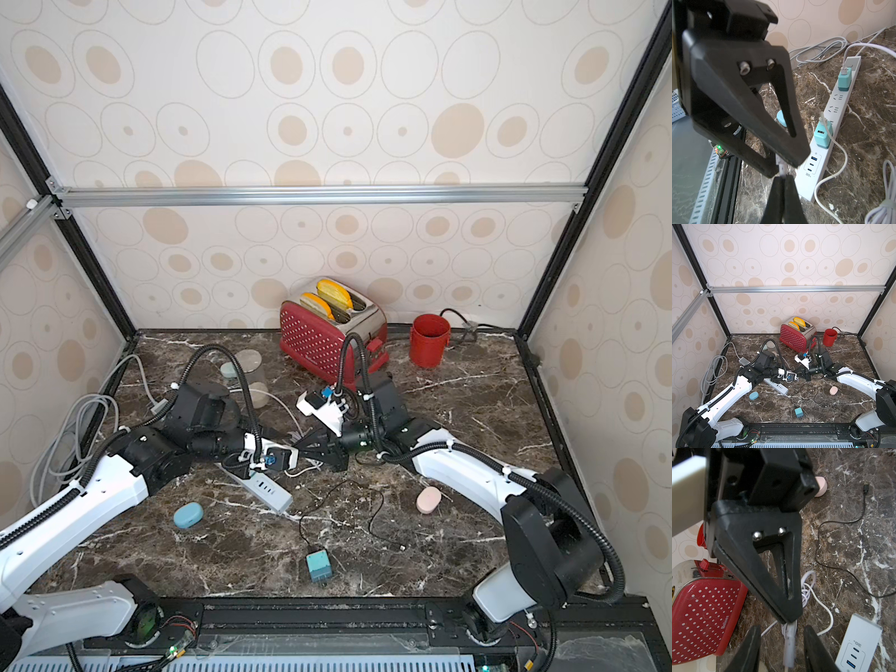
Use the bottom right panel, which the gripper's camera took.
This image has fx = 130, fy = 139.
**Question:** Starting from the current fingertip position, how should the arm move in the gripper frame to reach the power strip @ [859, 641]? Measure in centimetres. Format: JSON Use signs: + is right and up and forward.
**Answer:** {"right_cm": 12.6, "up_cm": -11.3, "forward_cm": 6.2}

